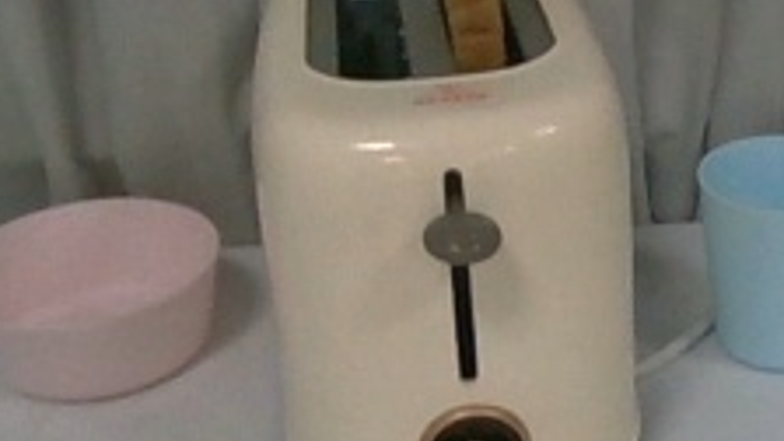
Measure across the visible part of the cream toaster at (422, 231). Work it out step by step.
True span ~ 12.8 cm
Opposite edges: (262, 246), (632, 212)
Apparent span = sqrt((632 - 262)**2 + (246 - 212)**2) = 372 px
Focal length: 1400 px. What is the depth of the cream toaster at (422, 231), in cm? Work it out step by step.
Distance from the camera = focal length * true span / apparent span = 1400 * 12.8 / 372 = 48.2 cm
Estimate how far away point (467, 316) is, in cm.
46.3
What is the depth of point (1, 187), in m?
0.687
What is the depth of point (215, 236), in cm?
64.3
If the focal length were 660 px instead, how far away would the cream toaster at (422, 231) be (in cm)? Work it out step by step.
Distance from the camera = focal length * true span / apparent span = 660 * 12.8 / 372 = 22.7 cm
